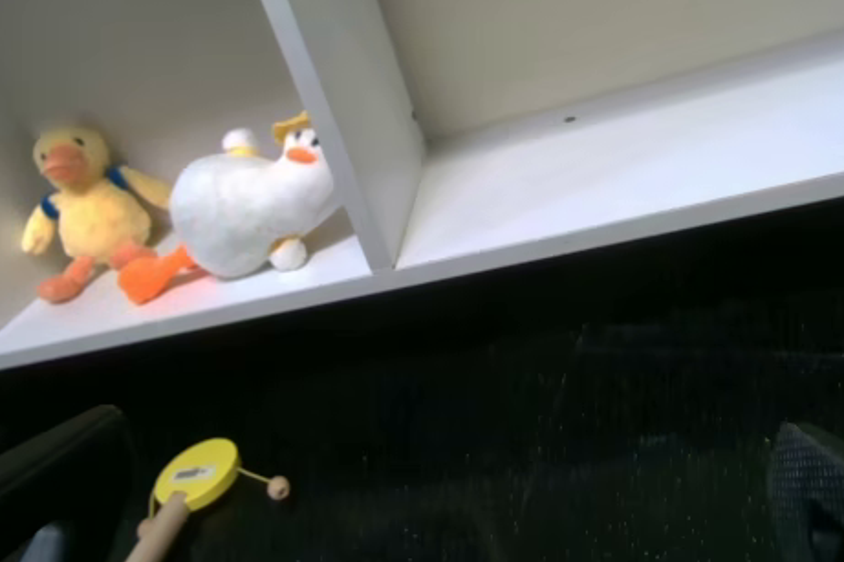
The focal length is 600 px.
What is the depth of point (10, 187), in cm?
46.4
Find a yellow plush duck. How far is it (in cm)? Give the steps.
Location: (94, 207)
Edges: (35, 208), (151, 223)
Size in pixels = √((151 − 35)² + (223 − 208)²) = 117 px
Real size ≈ 8.7 cm
Distance = focal length × real size ÷ size in pixels = 600 × 8.7 ÷ 117 = 44.6 cm
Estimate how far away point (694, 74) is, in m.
0.438
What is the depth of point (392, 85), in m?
0.421
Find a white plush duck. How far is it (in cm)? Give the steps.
Location: (251, 200)
Edges: (206, 157), (237, 276)
Size in pixels = √((237 − 206)² + (276 − 157)²) = 123 px
Real size ≈ 7.4 cm
Distance = focal length × real size ÷ size in pixels = 600 × 7.4 ÷ 123 = 36.1 cm
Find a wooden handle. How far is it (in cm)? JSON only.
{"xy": [167, 529], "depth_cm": 31.5}
